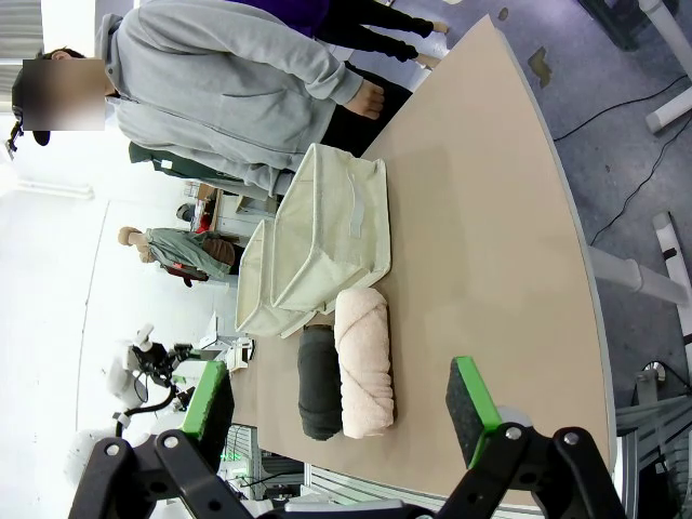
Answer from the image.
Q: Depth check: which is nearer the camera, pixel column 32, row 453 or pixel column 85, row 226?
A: pixel column 32, row 453
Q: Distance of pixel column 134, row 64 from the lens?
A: 65 centimeters
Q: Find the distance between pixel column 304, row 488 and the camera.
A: 114 centimeters
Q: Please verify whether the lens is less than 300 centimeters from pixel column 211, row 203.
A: no
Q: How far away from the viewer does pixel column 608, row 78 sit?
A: 107 centimeters
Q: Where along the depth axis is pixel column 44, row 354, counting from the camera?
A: 365 centimeters
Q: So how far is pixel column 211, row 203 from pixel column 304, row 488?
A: 388 centimeters
